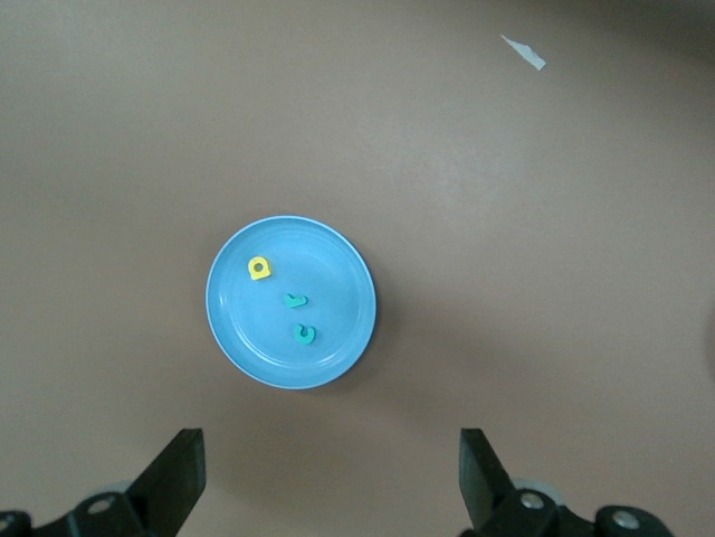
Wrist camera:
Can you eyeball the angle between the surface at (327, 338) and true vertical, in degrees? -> 85 degrees
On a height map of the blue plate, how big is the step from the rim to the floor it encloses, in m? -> 0.021 m
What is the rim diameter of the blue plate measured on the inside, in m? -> 0.188 m
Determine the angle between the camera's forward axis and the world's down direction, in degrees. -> 11 degrees
